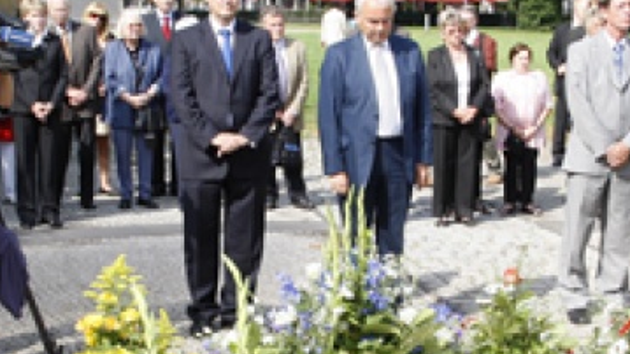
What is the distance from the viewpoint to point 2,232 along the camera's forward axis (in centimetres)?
757

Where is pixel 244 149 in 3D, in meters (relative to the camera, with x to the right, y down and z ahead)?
(-0.43, -0.17, 8.78)

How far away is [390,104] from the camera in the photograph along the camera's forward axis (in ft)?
29.8

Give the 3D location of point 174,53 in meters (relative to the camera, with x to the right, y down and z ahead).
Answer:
(-0.87, -0.76, 8.89)

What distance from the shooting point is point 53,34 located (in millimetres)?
13614

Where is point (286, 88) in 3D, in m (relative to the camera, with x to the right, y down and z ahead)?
(-0.28, -0.87, 14.07)

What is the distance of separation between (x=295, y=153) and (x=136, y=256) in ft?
10.3

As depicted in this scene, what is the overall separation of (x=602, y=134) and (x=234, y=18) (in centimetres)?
246

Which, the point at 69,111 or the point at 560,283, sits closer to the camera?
the point at 560,283

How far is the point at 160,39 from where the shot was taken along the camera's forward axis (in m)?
15.0

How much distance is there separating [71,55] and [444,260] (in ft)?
15.3

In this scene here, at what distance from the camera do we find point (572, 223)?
372 inches

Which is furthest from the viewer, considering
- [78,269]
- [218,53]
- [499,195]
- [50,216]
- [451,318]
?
[499,195]

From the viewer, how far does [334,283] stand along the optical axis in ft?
21.6

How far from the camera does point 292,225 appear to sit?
1329cm

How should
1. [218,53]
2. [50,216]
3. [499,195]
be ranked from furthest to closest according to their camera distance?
[499,195]
[50,216]
[218,53]

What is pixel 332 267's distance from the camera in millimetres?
6588

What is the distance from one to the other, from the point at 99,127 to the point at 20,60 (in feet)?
23.6

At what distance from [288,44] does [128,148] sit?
195 centimetres

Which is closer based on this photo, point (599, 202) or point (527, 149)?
point (599, 202)

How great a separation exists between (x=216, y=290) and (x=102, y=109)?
20.0 ft

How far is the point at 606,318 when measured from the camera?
8.13 meters
